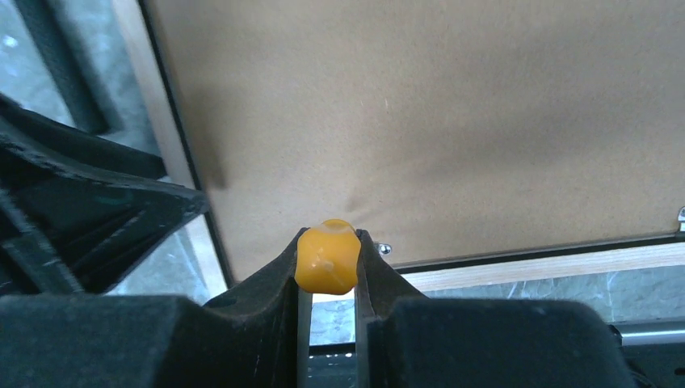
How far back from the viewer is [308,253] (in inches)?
4.13

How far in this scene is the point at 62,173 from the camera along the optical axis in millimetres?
137

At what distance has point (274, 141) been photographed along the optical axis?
0.218 m

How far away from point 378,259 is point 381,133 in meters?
0.119

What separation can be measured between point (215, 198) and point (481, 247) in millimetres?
178

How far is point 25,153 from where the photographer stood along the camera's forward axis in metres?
0.124

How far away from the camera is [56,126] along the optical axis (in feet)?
0.600

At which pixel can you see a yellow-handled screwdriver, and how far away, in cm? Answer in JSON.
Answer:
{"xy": [327, 260], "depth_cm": 10.5}

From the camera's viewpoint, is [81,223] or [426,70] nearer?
[81,223]

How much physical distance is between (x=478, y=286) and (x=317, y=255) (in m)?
0.162

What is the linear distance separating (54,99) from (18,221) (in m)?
0.155

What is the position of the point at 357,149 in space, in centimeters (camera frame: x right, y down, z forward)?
(0.5, -2.6, 21.4)

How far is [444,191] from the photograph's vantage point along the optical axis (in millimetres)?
216

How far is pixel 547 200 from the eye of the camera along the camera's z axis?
210 mm

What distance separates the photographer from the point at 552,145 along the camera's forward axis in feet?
0.659

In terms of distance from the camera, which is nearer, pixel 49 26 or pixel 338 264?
pixel 338 264

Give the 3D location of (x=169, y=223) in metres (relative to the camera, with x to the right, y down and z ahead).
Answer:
(-0.100, 0.017, 0.194)

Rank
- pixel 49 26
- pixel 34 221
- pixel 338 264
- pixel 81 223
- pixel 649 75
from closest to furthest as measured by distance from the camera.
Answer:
pixel 338 264 → pixel 34 221 → pixel 81 223 → pixel 649 75 → pixel 49 26
